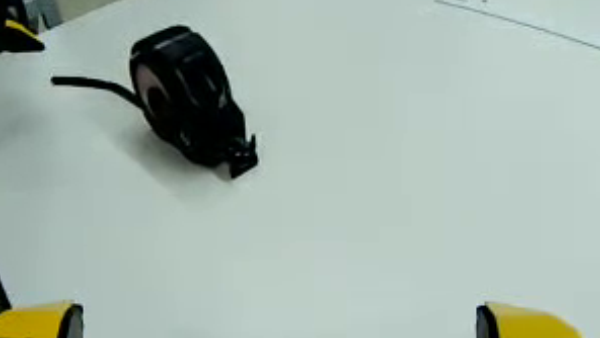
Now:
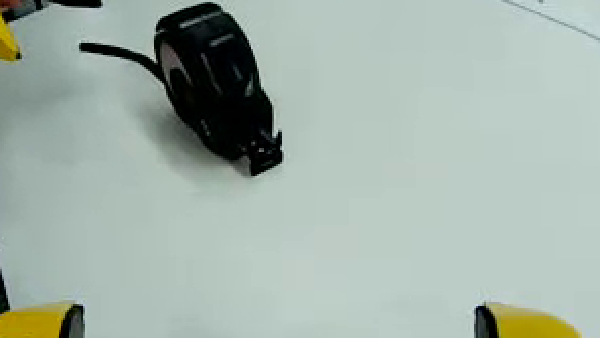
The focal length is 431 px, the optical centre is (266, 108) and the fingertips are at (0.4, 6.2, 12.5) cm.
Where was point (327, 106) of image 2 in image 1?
[294, 113]
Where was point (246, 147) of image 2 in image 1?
[224, 153]
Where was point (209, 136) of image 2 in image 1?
[189, 146]
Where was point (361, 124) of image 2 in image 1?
[328, 127]
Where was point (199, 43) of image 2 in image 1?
[174, 61]
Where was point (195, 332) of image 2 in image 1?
out of view
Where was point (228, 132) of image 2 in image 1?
[206, 141]
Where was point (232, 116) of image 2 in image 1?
[208, 126]
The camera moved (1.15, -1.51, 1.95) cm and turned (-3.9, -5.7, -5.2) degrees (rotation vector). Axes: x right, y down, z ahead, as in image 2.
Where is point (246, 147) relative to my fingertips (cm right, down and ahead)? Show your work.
In image 1: (224, 153)
Lens distortion: small
Corrected for the turn = (224, 153) rotated by (3.9, 5.7, 5.2) degrees = (265, 121)
Shift in y = 121 - 147 = -26 px
Pixels from centre = 121 - 108 = 13 px
Depth = (focal length * move down - pixels from centre * move ahead) / shift = (431 * (-1.51) - 13 * 1.95) / (-26) = (-650.81 - 25.35) / (-26) = -676.16 / (-26) = 26.0 cm
Right of the camera = (x - centre x) * depth / focal length = (246 - 266) * 26.0 / 431 = -1.2 cm
Down from the camera = (y - centre y) * depth / focal length = (147 - 108) * 26.0 / 431 = 2.4 cm
Offset = (right, down, depth) - fingertips = (-1.2, 2.4, 26.0) - (0.4, 6.2, 12.5) = (-1.6, -3.8, 13.5) cm
Between the fingers? no
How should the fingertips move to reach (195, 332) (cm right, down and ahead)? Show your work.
In image 1: out of view, so can't triangulate
Depth ≈ 18.2 cm
Right of the camera ≈ -3.4 cm
Down from the camera ≈ 10.6 cm
Offset = (right, down, depth) - fingertips = (-3.4, 10.6, 18.2) - (0.4, 6.2, 12.5) = (-3.8, 4.4, 5.7) cm
Between the fingers? no
